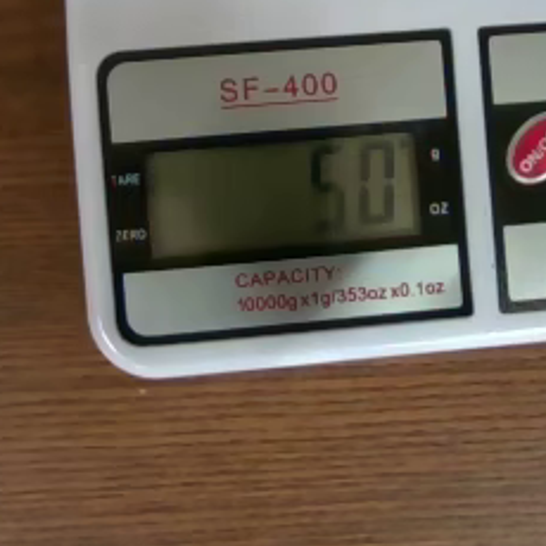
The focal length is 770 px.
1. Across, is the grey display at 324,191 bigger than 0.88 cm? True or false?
true
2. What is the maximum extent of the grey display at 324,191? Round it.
5 cm
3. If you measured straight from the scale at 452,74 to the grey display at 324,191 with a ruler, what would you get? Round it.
3 cm
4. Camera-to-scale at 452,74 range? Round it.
15 cm
